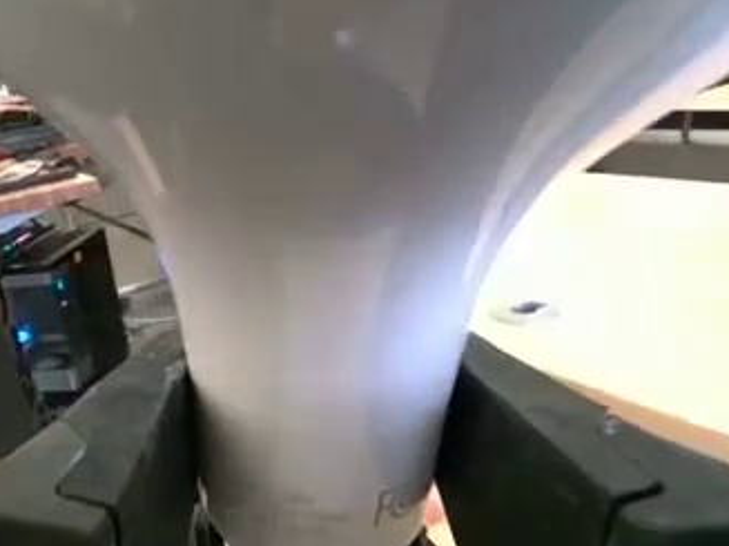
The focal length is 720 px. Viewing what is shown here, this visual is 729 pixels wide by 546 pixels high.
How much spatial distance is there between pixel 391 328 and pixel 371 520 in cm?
3.2

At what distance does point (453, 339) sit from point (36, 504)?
4.2 cm

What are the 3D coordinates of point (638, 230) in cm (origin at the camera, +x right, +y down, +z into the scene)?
(27.7, -4.5, 79.5)

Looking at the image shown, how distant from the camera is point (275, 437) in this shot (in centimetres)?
7.6

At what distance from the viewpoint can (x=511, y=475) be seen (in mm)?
82

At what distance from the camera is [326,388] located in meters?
0.070

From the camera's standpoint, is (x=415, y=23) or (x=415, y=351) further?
(x=415, y=351)

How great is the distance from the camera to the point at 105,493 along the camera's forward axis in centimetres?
5.5

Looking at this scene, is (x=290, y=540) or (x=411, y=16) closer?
(x=411, y=16)

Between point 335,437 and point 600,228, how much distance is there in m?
0.768

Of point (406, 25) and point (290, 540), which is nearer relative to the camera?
point (406, 25)

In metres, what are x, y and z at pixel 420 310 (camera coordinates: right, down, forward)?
(0.005, 0.003, 0.066)

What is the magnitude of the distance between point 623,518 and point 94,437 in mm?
46

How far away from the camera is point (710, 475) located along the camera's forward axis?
0.226ft

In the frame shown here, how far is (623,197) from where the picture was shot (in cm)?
86.5

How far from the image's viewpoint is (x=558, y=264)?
737mm

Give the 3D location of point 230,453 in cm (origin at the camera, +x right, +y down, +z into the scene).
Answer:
(-1.5, 2.1, 8.2)

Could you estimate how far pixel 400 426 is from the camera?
7.9cm

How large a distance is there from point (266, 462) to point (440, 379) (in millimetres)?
21

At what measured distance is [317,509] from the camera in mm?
83
